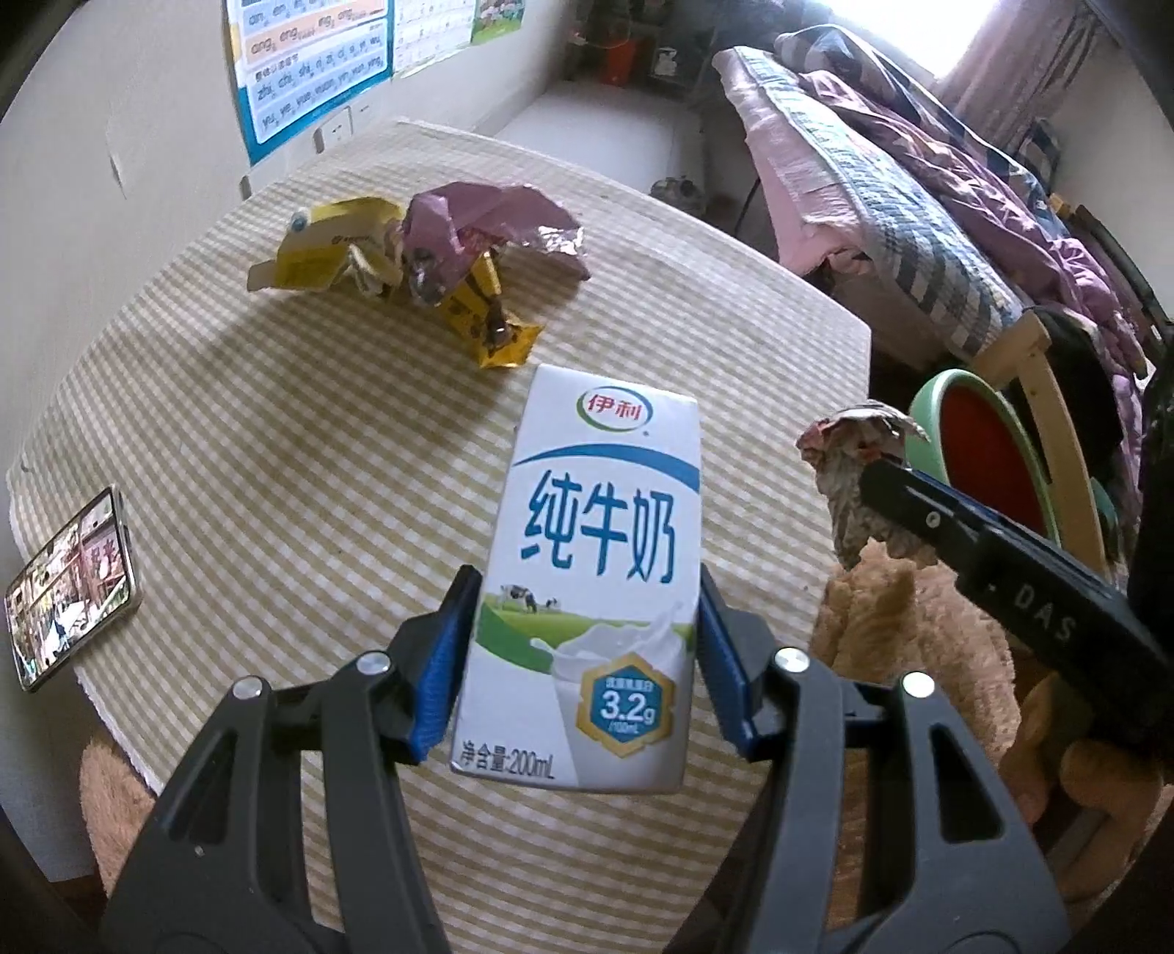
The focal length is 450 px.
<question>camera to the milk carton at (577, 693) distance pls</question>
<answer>approx. 9 cm</answer>
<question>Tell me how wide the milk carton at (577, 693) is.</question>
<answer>approx. 5 cm</answer>
